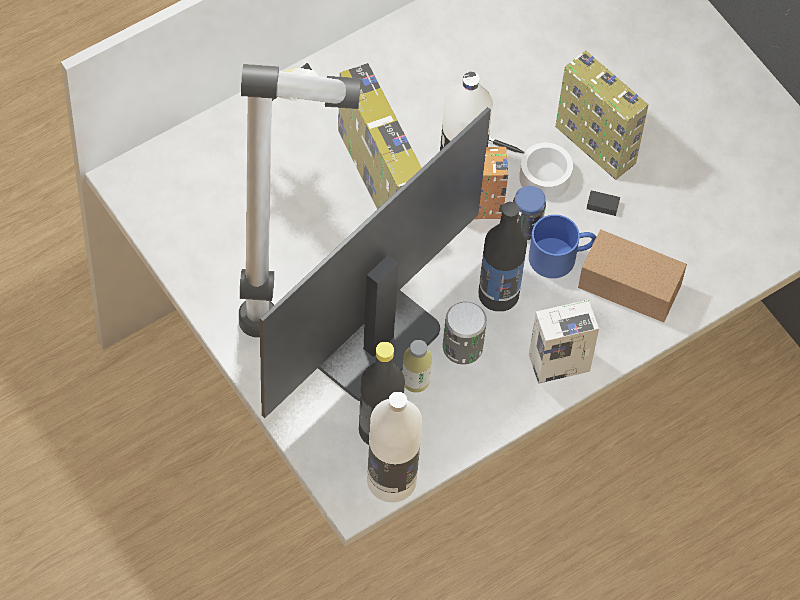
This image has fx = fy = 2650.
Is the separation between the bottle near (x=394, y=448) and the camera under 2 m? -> no
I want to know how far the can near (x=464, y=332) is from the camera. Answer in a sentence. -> That's 4.7 m.
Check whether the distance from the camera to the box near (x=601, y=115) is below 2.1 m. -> no
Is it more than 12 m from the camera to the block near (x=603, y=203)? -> no
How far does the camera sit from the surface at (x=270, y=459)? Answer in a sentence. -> It's roughly 5.5 m from the lens.
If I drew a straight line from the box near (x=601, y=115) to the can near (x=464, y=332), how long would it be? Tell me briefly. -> ~0.5 m
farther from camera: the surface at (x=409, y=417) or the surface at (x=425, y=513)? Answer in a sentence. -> The surface at (x=425, y=513) is further.
